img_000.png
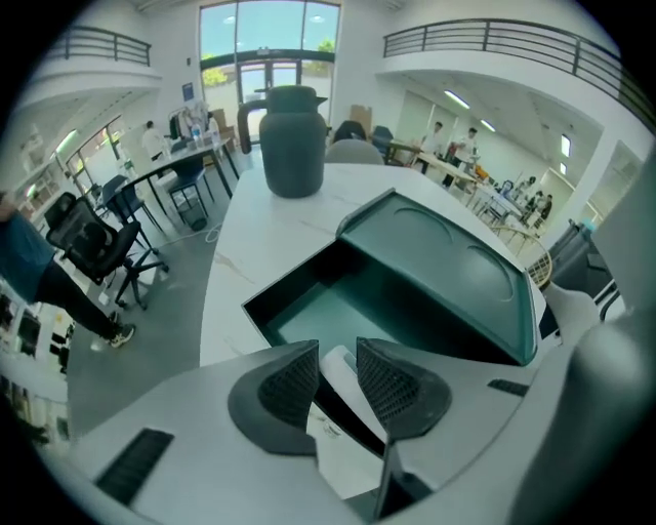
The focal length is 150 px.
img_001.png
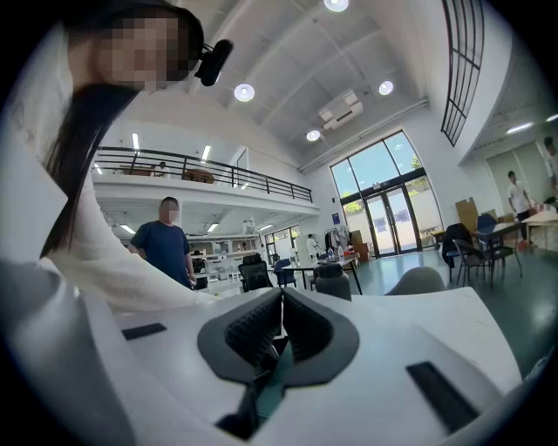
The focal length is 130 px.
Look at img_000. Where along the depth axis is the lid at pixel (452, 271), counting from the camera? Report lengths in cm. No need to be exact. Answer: 14
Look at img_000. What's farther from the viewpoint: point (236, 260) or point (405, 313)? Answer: point (236, 260)
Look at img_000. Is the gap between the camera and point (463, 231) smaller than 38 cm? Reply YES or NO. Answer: YES.
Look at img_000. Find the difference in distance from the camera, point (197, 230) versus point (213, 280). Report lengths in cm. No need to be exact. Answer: 111
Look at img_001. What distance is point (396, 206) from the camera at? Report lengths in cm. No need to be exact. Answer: 345
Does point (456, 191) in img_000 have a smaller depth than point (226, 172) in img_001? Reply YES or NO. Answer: YES.
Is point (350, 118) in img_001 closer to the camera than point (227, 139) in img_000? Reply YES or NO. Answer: NO.
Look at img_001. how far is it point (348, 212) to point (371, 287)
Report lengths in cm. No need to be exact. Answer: 330
